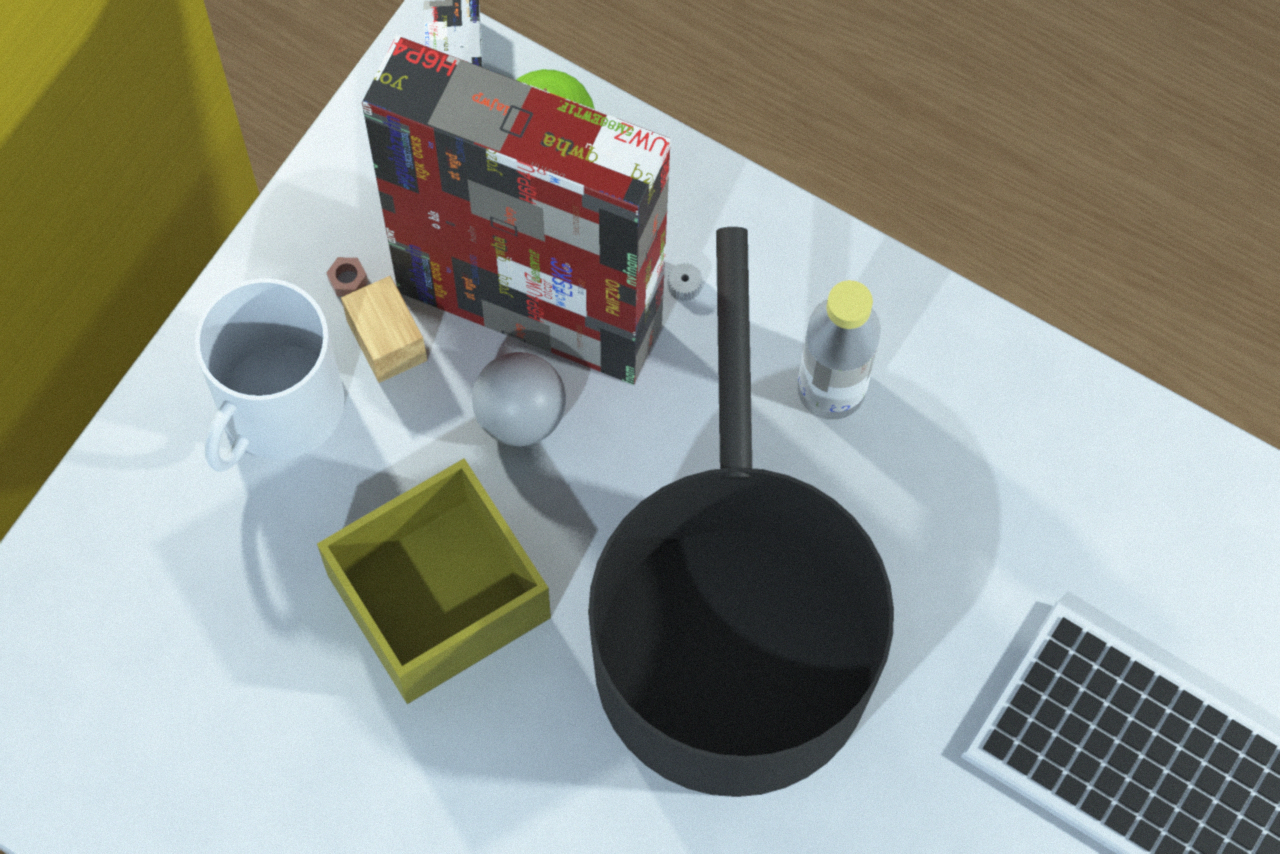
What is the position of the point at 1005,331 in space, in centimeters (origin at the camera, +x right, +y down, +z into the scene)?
(26.7, -7.0, 185.0)

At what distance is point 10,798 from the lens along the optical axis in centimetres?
171.7

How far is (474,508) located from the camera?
1780mm

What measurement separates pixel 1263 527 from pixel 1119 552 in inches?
4.16

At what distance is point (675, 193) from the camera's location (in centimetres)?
188.8

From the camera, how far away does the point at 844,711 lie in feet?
5.711

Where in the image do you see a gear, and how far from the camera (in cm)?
(684, 281), 186.1 cm

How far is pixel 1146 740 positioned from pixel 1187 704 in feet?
0.129

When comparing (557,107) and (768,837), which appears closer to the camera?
(557,107)

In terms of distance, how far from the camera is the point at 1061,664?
1744 mm

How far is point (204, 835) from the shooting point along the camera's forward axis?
1709 millimetres

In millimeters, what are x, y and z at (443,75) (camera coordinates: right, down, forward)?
(-124, -221, 1592)

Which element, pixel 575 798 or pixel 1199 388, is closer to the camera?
pixel 575 798

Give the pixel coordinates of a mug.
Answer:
(268,359)

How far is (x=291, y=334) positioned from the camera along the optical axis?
1.815 meters

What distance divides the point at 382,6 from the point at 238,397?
4.146 feet

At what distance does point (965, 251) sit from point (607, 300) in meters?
1.136

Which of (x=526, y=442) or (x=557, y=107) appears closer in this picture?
(x=557, y=107)

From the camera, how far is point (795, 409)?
5.990 ft
